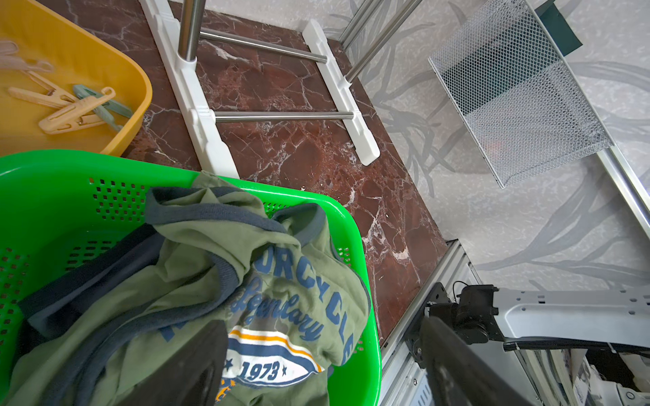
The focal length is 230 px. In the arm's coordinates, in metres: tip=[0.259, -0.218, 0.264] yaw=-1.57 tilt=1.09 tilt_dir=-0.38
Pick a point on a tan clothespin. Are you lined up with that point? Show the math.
Tan clothespin: pixel (68, 119)
Going straight down, the gripper lands at: (242, 333)
Error right in the image ≈ -0.191 m
Error up in the image ≈ 0.198 m
Image right, in the arm's axes = (cos(yaw), sin(yaw)) = (cos(-1.57), sin(-1.57)) = (0.001, -1.000)
Image up, in the arm's axes = (-sin(yaw), cos(yaw)) = (1.000, 0.001)
Move = error right × image right + error up × image up = -0.191 × (0.001, -1.000) + 0.198 × (1.000, 0.001) = (0.198, 0.191) m
Goal = tip + move = (0.259, -0.218) + (0.198, 0.191) = (0.457, -0.027) m
Distance to move = √(0.198² + 0.191²) = 0.275 m
Lined up (within 0.02 m)? 0.275 ≥ 0.02, so no
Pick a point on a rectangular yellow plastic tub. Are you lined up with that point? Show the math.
Rectangular yellow plastic tub: pixel (86, 62)
Going straight down, the gripper lands at: (242, 333)
Error right in the image ≈ -0.202 m
Error up in the image ≈ 0.272 m
Image right, in the arm's axes = (cos(yaw), sin(yaw)) = (cos(-1.57), sin(-1.57)) = (0.001, -1.000)
Image up, in the arm's axes = (-sin(yaw), cos(yaw)) = (1.000, 0.001)
Move = error right × image right + error up × image up = -0.202 × (0.001, -1.000) + 0.272 × (1.000, 0.001) = (0.272, 0.202) m
Goal = tip + move = (0.259, -0.218) + (0.272, 0.202) = (0.531, -0.016) m
Distance to move = √(0.272² + 0.202²) = 0.339 m
Lined up (within 0.02 m)? 0.339 ≥ 0.02, so no
